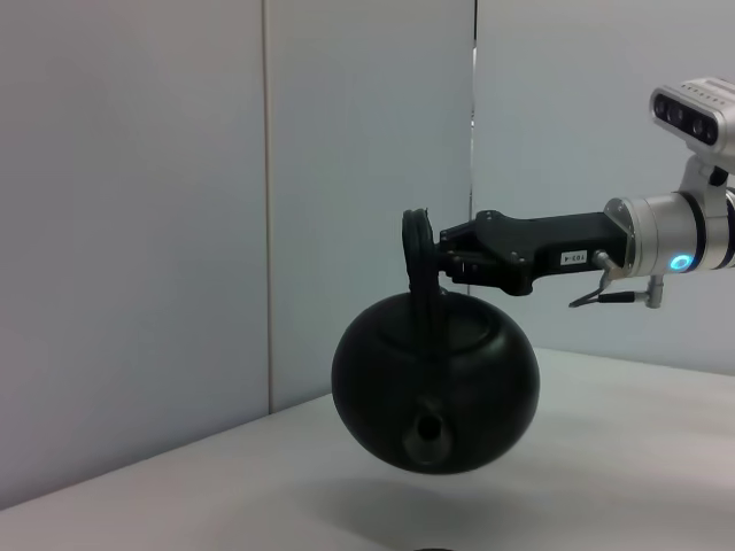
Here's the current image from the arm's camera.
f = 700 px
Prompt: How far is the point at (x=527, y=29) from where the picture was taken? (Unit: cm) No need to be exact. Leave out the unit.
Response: 89

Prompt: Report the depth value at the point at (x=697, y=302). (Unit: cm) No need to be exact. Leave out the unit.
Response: 82

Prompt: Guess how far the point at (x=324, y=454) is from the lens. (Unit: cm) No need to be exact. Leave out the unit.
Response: 56

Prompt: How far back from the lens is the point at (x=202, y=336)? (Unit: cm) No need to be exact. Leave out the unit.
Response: 59

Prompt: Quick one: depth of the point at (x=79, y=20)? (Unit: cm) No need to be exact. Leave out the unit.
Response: 48

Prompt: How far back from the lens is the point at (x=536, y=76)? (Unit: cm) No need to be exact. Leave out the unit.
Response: 89

